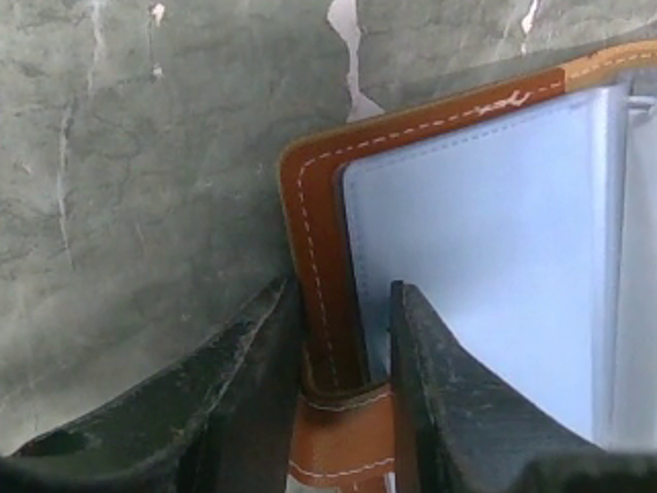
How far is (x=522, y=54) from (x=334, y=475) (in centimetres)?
8.8

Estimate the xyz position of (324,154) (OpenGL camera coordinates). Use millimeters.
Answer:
(-1, 16, -136)

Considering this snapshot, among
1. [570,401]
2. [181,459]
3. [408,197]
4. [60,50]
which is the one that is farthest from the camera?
[570,401]

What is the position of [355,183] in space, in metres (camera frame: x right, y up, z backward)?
(0.005, 0.011, -0.139)

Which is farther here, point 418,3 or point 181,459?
point 418,3

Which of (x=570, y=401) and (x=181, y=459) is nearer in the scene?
(x=181, y=459)

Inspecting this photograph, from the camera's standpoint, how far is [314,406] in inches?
5.96

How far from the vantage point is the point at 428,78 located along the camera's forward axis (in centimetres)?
14.4

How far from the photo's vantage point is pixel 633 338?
0.174 metres

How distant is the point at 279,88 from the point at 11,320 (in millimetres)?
59

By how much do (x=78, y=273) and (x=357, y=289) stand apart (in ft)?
0.159

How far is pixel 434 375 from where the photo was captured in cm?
9.6

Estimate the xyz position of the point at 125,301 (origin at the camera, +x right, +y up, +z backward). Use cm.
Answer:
(-3.5, -1.0, -14.3)

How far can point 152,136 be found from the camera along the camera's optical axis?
13.2 centimetres

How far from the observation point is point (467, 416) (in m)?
0.085

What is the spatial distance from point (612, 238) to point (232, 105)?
83mm

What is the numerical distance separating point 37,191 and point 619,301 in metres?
0.119

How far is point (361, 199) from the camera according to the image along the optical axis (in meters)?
0.140

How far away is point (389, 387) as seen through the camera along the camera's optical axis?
153 millimetres

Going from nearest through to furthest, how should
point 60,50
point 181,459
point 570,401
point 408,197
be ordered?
point 181,459
point 60,50
point 408,197
point 570,401

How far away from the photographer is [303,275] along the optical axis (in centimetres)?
14.4

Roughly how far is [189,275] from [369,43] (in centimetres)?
5.2

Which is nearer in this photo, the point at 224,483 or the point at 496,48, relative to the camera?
the point at 224,483
